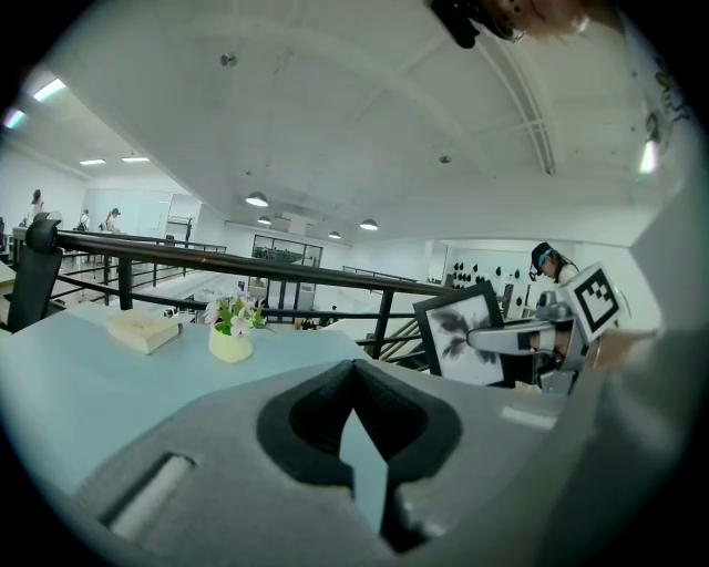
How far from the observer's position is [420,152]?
2753mm

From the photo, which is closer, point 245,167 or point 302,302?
point 245,167

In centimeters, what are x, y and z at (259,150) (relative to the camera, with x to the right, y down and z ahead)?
(-206.2, -280.8, 284.6)

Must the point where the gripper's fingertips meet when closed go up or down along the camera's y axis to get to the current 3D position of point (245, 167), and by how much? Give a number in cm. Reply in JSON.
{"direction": "up", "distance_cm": 281.8}

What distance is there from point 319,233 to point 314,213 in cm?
91.1

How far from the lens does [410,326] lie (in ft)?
11.078

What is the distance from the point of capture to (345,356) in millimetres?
558

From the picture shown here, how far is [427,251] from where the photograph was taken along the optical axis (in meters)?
4.798

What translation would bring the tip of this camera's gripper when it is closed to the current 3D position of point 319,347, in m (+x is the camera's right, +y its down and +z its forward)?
(-0.136, 0.207, 0.480)

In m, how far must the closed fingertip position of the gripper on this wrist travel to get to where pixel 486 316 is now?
0.183

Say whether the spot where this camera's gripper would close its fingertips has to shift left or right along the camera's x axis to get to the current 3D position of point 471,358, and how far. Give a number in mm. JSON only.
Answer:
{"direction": "right", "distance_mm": 144}

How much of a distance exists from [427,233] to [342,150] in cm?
288.1

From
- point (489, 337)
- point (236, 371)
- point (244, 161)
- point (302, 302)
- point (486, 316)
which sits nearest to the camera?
point (489, 337)

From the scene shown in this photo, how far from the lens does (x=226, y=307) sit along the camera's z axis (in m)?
0.416

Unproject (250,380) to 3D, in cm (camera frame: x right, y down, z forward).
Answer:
(-25.5, 25.5, 33.7)

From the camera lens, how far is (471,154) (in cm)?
236.9

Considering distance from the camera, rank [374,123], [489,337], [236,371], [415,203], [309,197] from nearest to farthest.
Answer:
[489,337] < [236,371] < [374,123] < [415,203] < [309,197]

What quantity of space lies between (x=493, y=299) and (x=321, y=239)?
23.066 feet

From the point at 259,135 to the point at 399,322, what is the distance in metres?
4.807

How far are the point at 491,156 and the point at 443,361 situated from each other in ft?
13.234

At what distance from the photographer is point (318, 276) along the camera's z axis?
82.0cm

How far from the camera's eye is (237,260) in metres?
0.644

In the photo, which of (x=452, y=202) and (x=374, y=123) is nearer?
(x=374, y=123)

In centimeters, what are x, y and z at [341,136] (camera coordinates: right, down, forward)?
(-23.4, -275.1, 268.1)

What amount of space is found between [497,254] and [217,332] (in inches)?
250.40

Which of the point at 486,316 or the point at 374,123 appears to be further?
the point at 374,123

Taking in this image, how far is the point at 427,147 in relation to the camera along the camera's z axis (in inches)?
101.90
